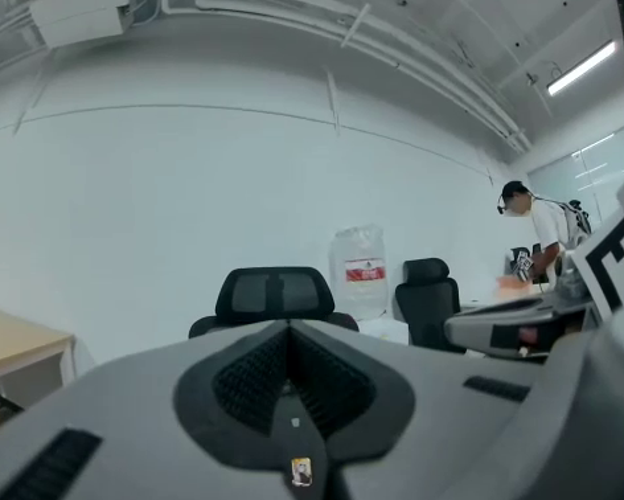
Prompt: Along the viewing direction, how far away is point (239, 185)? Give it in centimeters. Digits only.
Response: 97.7

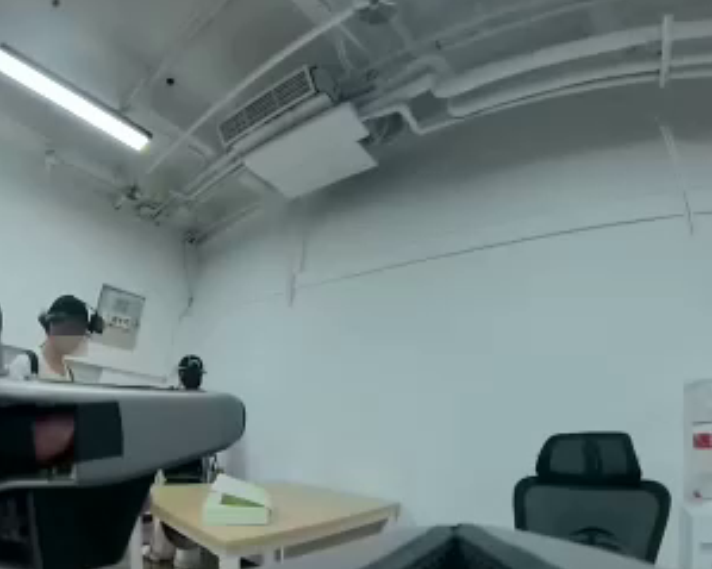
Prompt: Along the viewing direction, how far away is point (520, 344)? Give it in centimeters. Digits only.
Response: 156.2

